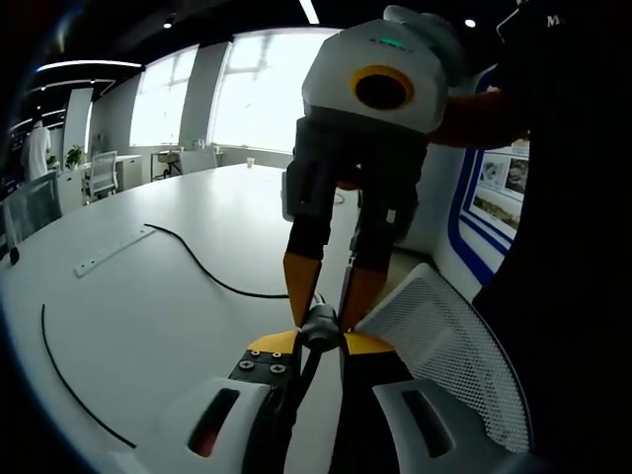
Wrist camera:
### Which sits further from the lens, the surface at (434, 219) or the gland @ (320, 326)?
The surface at (434, 219).

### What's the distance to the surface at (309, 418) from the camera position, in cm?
18.1 cm.

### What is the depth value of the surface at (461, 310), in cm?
18.5 cm.

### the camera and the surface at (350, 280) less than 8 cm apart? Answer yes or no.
No.

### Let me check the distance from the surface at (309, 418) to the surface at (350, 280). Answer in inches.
7.8 in.

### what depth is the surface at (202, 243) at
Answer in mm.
480 mm.

